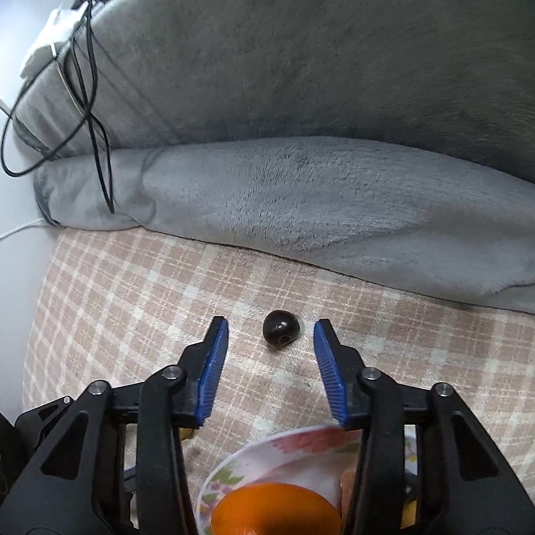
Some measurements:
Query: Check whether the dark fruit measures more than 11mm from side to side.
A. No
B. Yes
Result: B
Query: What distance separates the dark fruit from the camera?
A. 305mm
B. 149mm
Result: B
